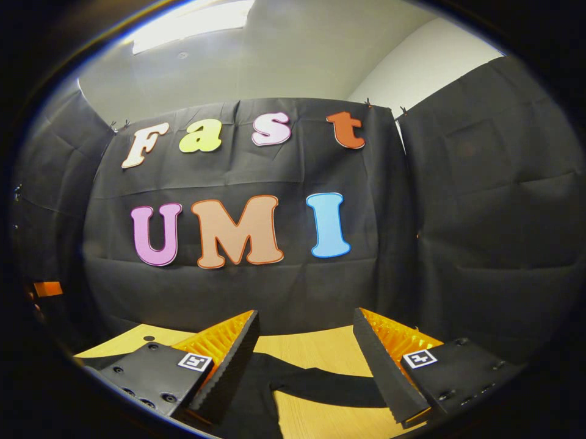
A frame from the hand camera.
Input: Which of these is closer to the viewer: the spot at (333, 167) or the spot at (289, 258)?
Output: the spot at (289, 258)
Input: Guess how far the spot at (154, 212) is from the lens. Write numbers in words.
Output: eighty-two centimetres
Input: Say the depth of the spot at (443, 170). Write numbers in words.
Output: eighty-five centimetres
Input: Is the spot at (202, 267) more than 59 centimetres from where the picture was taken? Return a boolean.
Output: true
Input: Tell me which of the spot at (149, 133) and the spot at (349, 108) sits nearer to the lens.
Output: the spot at (149, 133)
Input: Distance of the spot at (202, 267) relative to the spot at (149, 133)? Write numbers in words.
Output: one hundred five centimetres
